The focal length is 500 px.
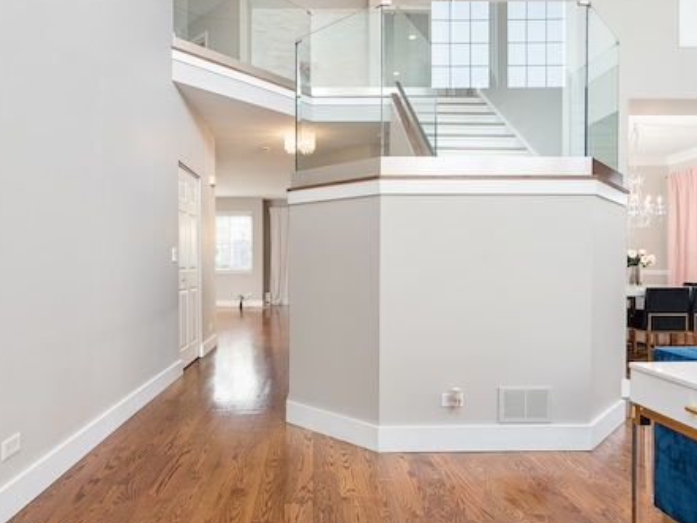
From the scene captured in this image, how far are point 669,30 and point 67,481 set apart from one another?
571cm

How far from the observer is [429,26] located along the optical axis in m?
3.88

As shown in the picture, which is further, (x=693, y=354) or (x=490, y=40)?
(x=490, y=40)

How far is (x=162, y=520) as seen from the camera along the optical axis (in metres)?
2.10

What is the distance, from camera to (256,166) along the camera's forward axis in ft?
28.1

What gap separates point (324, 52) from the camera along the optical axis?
406 cm

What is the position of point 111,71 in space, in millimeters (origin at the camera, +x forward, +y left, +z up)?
(3278, 1578, 1258)

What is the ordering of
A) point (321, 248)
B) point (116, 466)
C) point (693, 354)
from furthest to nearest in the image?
1. point (321, 248)
2. point (116, 466)
3. point (693, 354)

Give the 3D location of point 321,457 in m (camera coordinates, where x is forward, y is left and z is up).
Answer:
(2.85, 0.16, -1.14)

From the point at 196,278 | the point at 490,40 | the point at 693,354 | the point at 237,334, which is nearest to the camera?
the point at 693,354

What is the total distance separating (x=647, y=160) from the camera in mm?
10064

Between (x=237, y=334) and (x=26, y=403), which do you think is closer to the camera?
(x=26, y=403)

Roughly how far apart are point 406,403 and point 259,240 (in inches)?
393

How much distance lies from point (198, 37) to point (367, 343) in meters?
3.75

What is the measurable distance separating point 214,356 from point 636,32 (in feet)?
17.9

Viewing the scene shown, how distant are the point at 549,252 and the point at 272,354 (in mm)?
3961

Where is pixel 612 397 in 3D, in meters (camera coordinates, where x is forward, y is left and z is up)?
(3.41, -1.78, -0.92)

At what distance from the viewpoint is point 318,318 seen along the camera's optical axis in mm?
3272

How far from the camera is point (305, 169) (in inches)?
138

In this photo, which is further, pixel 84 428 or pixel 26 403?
pixel 84 428

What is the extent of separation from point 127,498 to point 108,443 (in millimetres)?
852

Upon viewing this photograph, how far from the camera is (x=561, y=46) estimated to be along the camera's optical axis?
3.71m

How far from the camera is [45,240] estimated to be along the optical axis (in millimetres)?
2452
